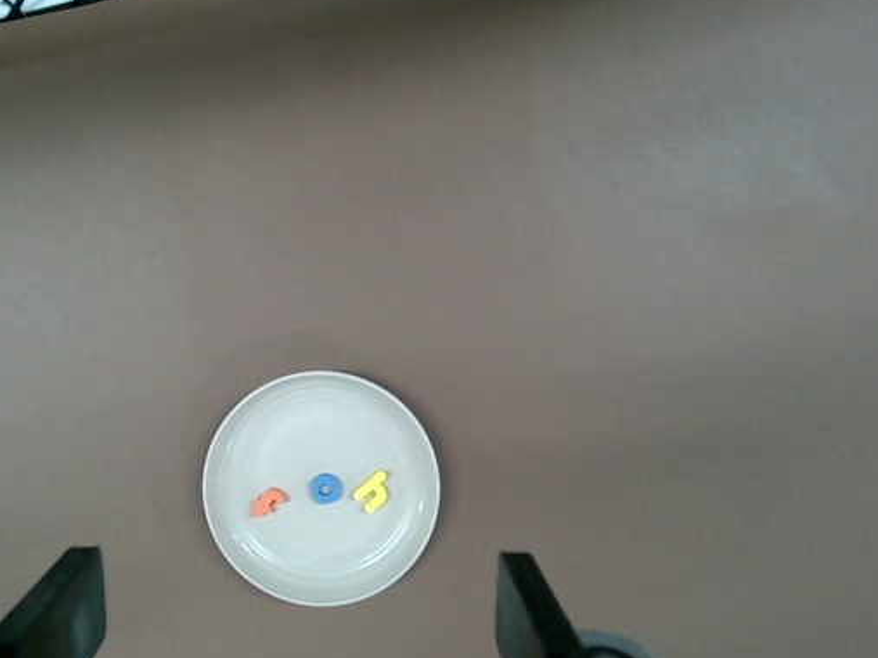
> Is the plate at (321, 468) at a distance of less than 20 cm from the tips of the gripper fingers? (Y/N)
N.
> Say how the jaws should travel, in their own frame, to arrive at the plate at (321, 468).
Left: 1.1 cm, down: 11.3 cm and forward: 40.5 cm.
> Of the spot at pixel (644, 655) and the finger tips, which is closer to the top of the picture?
The finger tips.
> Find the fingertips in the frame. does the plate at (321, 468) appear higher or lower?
Higher.
